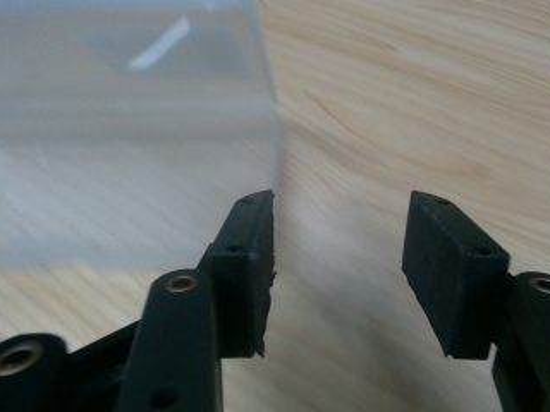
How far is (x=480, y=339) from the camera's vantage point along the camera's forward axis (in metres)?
0.076

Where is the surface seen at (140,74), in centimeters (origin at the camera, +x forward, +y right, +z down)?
(21.5, -7.5, -7.4)

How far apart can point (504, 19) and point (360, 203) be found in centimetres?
15.8

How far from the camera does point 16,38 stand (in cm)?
24.6

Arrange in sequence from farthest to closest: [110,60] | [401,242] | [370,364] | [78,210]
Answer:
1. [110,60]
2. [78,210]
3. [401,242]
4. [370,364]

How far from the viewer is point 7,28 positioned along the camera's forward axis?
0.252 meters

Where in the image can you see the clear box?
(102, 129)

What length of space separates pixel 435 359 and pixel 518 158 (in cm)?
10.0

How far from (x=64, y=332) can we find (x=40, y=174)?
0.082 meters

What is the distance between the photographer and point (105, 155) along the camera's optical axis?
0.187 m

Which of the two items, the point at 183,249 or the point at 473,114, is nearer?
the point at 183,249

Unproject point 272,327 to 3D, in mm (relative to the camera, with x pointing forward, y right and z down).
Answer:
(136, -1, 44)

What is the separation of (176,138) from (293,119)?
5.8 centimetres

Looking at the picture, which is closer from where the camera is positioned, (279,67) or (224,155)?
(224,155)

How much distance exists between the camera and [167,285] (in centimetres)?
7.3

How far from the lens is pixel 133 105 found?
0.202 meters

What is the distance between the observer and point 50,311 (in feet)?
0.488

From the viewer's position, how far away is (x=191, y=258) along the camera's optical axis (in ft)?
0.503
